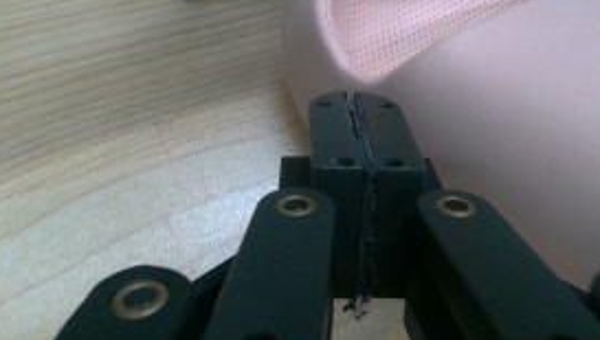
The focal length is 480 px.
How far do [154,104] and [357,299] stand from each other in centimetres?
9.0

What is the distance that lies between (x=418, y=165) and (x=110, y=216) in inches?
3.47

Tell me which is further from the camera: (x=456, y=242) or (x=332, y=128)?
(x=332, y=128)

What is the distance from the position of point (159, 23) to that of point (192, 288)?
4.49 inches

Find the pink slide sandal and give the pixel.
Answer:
(557, 108)

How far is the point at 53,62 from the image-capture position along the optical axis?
14.6cm

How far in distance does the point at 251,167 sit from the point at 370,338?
0.057 meters

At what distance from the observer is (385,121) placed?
3.77 inches

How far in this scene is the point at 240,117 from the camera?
146 mm

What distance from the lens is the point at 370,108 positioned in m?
0.101

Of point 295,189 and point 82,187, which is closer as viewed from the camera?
point 295,189

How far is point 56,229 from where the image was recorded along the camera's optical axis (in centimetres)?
12.9

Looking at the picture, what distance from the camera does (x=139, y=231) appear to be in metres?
0.131

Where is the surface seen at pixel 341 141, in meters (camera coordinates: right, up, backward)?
(0.008, 0.005, -0.089)

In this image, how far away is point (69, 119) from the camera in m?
0.140

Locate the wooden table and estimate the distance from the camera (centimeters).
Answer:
(18,97), 14.1 centimeters

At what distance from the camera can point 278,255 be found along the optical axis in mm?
66

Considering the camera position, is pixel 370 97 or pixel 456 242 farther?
pixel 370 97

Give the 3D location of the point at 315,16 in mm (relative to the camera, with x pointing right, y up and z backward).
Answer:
(4, 40, -121)
